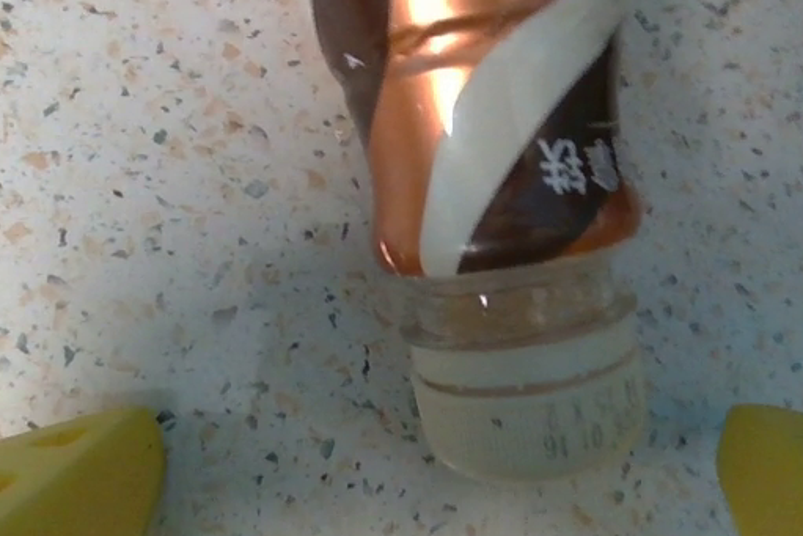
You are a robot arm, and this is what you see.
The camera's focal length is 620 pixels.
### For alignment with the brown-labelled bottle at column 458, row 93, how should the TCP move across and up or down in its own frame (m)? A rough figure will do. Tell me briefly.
Roughly 0.00 meters right and 0.05 meters up.

